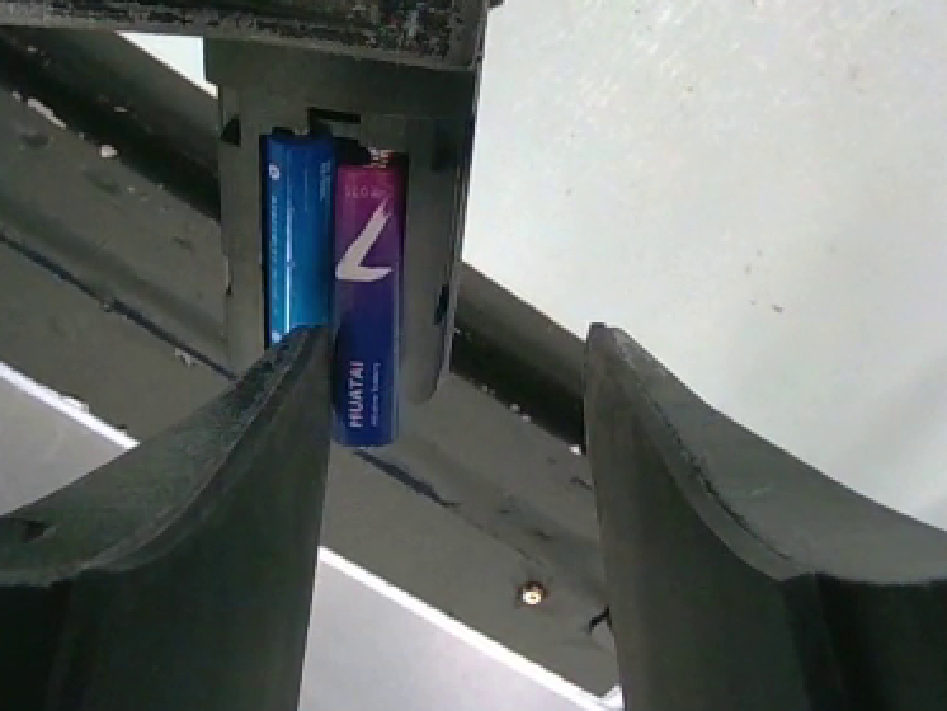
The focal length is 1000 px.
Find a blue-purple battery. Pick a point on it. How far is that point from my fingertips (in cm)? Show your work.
Where the fingertips would meet: pixel (456, 341), depth ≈ 14.9 cm
Blue-purple battery: pixel (366, 189), depth ≈ 14.4 cm
Ahead = object depth - fingertip depth = 14.4 - 14.9 = -0.5 cm
Right of the fingertips ≈ -1.3 cm
Down from the fingertips ≈ -2.3 cm
Total distance = sqrt(ahead^2 + right^2 + down^2) = sqrt((-0.5)^2 + (-1.3)^2 + (-2.3)^2) = 2.7 cm
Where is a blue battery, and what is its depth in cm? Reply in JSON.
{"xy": [298, 163], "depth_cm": 14.2}
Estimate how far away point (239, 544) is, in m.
0.088
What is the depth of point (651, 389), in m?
0.110
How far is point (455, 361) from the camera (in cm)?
38.2
